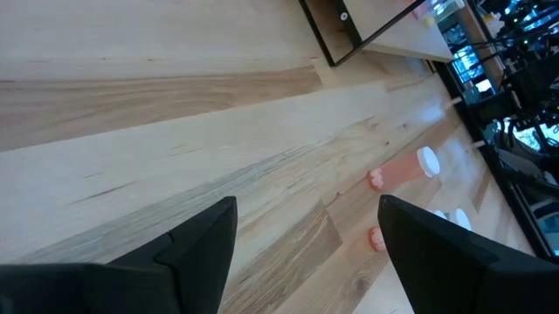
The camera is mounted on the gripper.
(1) How much do the fingers need to go left or right to get in line with the white cap located at (430, 165)?
Solution: That's 0.122 m right.
(2) What forward distance along the tool axis separates the fingertips from the white cap located at (430, 165)?
Solution: 0.140 m forward.
